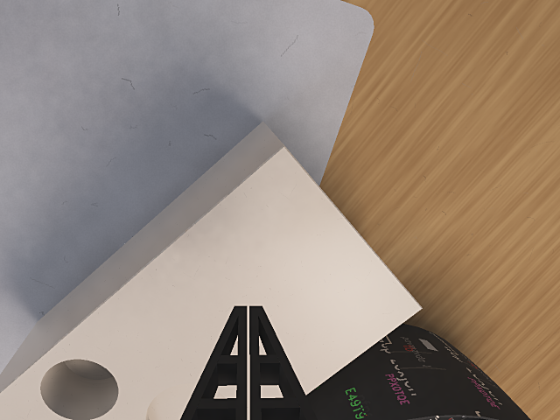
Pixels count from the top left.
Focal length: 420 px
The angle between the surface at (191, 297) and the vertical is 90°.
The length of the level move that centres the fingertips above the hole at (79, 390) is 4 in.
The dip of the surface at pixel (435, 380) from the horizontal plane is 89°.
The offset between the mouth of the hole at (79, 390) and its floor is 1 in.
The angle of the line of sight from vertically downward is 20°.
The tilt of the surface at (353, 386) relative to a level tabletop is 88°.
